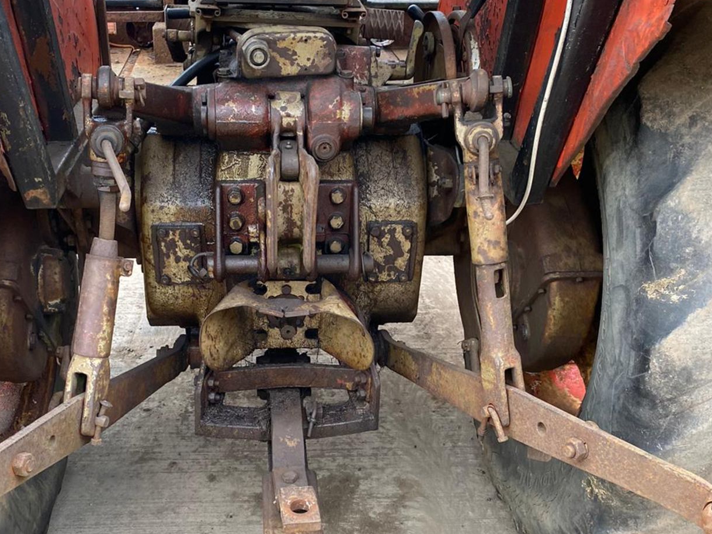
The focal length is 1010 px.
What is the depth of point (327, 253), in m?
1.70
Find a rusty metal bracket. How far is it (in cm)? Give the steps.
Position in the image: (489, 265)
Endpoints: (479, 121), (502, 437)
Span in pixels = √((502 − 479)² + (437 − 121)²) = 317 px
Real span ≈ 46.5 cm
Distance from the camera = focal length × real span ÷ span in pixels = 1010 × 46.5 ÷ 317 = 148.2 cm
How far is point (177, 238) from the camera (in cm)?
170.0
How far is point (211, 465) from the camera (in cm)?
214.1
